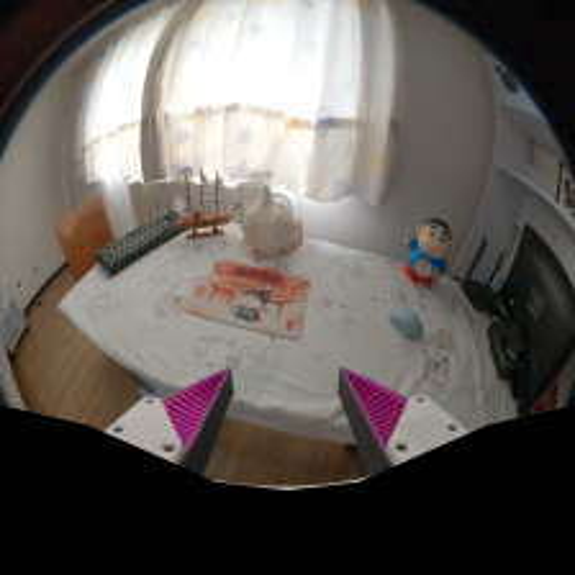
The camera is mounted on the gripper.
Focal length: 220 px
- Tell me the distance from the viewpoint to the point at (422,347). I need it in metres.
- 0.448 metres.
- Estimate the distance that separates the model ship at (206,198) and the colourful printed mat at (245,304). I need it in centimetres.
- 35.4 centimetres.
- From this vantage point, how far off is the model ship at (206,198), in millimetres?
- 608 millimetres.
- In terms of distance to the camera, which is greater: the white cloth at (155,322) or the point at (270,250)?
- The point at (270,250).
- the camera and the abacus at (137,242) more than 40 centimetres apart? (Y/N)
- Y.
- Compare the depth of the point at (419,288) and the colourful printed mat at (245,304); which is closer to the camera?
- The colourful printed mat at (245,304).
